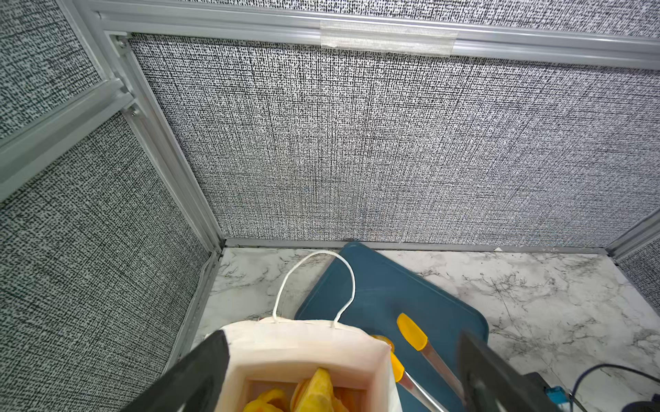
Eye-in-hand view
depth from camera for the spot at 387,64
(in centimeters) The camera is 37.2 centimeters from the spot at 387,64.
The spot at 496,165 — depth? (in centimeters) Somewhere near 50.2 centimeters.
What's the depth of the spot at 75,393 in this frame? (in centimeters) I'd estimate 31.9 centimeters.
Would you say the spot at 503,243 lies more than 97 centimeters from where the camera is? no
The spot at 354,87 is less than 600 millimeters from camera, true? yes
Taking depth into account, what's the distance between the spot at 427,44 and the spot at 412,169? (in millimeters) It's about 239 millimeters.
